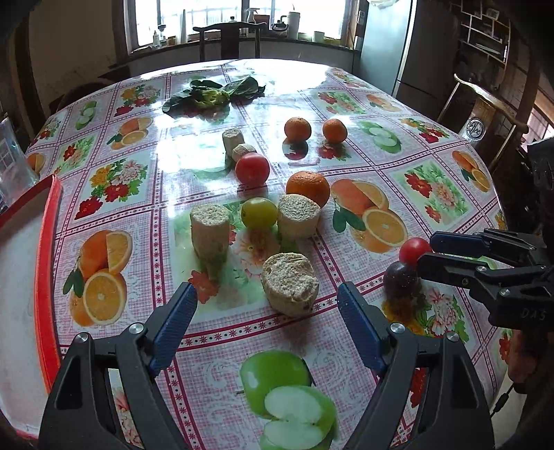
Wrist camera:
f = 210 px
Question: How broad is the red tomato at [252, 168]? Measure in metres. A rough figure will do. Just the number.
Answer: 0.03

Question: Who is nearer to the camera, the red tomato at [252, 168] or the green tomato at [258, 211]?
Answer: green tomato

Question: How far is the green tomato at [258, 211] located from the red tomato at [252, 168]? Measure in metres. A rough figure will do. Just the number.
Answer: 0.05

